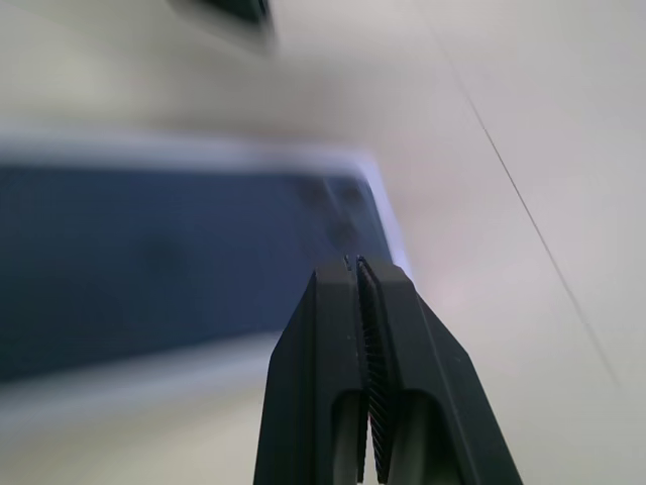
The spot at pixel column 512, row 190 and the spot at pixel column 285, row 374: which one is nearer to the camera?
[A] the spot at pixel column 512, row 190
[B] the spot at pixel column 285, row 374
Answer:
B
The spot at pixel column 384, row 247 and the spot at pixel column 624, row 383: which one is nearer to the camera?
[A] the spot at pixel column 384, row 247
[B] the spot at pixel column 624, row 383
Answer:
A
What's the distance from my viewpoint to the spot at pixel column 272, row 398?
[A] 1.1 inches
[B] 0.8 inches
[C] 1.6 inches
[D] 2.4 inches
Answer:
D
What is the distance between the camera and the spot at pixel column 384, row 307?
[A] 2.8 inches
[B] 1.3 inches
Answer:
A
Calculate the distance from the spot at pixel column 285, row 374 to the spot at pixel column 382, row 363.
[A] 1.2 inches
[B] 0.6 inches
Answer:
B
